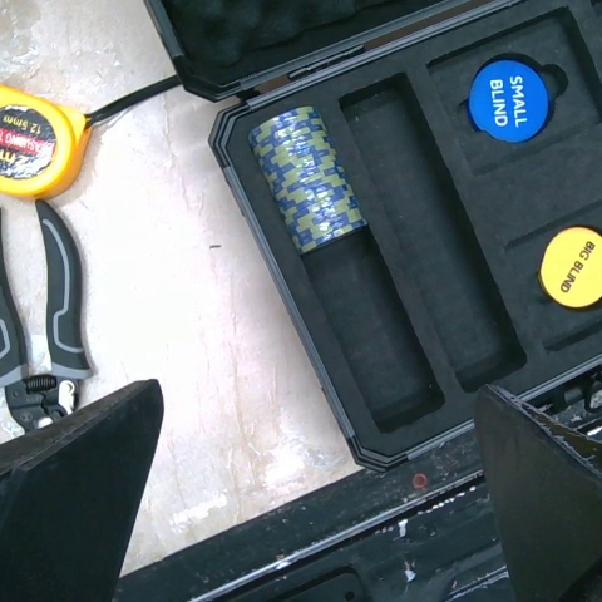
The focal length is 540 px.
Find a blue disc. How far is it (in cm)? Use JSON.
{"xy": [508, 99], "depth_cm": 31.4}
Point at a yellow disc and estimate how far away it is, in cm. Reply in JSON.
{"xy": [575, 266], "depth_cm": 32.4}
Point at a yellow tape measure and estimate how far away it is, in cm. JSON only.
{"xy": [21, 141], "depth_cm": 29.3}
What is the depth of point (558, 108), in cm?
31.2
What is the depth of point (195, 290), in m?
0.33
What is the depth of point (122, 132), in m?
0.32
